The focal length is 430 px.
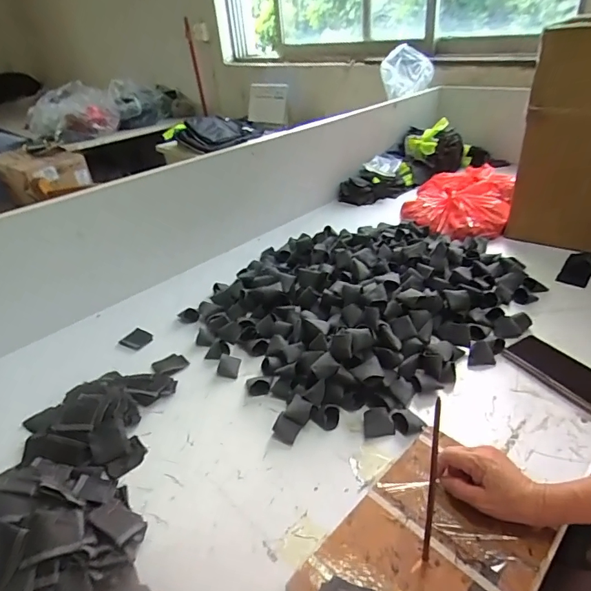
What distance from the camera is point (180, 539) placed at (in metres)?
0.50

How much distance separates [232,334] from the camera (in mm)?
804

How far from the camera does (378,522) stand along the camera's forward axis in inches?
19.13

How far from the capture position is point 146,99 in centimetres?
254.8

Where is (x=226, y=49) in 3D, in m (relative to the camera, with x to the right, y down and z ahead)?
(-0.382, -1.361, 2.375)

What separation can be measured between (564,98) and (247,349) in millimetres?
746

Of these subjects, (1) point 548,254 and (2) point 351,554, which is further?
(1) point 548,254

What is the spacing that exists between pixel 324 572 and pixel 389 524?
0.292 ft

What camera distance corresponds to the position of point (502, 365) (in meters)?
0.69

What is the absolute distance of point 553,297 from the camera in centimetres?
84.2

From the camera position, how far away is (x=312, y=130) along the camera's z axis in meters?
1.20

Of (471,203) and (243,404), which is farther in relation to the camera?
(471,203)

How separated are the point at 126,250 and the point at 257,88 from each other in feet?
4.86

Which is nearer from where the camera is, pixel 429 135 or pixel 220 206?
pixel 220 206

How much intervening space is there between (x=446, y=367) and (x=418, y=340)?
61 mm

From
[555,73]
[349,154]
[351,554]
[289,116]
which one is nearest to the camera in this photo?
[351,554]

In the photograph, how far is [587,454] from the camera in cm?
53.9

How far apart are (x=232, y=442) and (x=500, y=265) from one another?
0.66 meters

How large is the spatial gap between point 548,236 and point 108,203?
0.99 m

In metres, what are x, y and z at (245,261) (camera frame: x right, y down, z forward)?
(-0.131, -0.090, 1.127)

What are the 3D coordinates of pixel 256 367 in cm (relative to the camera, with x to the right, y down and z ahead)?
(-6.6, 12.4, 73.1)

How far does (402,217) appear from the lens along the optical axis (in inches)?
44.01

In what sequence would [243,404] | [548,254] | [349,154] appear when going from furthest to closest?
[349,154], [548,254], [243,404]
